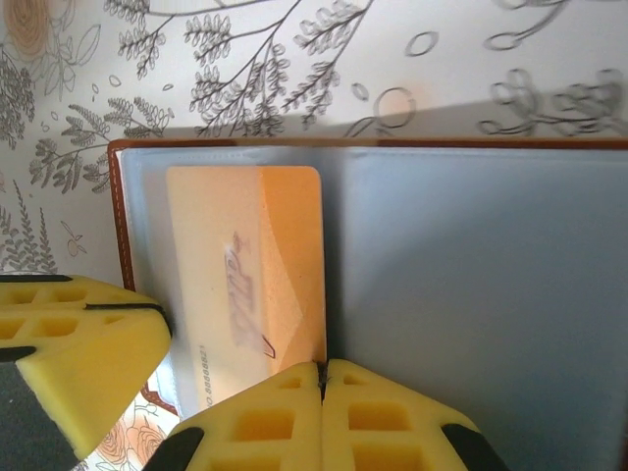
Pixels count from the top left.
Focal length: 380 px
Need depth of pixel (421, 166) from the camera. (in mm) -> 72 millimetres
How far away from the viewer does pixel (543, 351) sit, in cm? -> 6.6 centimetres
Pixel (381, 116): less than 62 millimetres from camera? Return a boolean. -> false
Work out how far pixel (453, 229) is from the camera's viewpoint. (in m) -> 0.070 metres
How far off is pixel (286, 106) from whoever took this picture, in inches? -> 4.0 inches
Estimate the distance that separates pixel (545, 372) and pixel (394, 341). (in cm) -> 2.8 centimetres
